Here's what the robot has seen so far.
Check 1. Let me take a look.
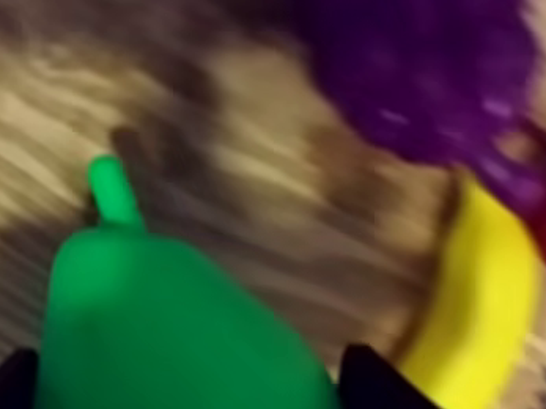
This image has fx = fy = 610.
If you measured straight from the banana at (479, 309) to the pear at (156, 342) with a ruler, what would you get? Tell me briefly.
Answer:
106 mm or so.
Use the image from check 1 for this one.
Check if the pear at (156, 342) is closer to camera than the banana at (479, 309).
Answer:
Yes.
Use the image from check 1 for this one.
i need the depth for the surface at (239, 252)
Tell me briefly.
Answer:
It's 178 mm away.
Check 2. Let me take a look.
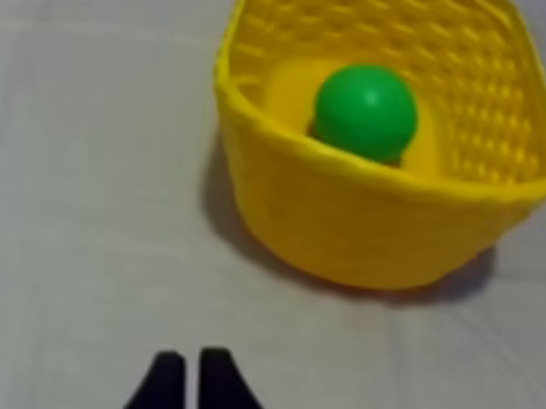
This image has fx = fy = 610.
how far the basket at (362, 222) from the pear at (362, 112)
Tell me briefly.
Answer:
About 74 mm, straight-line.
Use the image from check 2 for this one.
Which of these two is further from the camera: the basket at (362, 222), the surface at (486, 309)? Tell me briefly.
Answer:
The surface at (486, 309), it's more distant.
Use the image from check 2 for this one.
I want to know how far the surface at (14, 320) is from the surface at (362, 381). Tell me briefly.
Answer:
Straight line: 173 mm.
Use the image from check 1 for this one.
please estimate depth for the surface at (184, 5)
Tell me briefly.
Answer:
About 158 mm.
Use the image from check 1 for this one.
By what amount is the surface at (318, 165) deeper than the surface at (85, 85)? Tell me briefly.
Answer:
Close to 23 mm.
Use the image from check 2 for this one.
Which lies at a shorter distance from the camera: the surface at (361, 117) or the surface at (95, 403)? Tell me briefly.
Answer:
It looks like the surface at (95, 403) is nearer.
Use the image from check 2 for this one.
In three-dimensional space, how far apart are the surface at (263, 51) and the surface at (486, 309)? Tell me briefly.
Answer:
Approximately 214 mm.
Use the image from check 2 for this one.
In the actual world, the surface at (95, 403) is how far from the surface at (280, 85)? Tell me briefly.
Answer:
I get 243 mm.
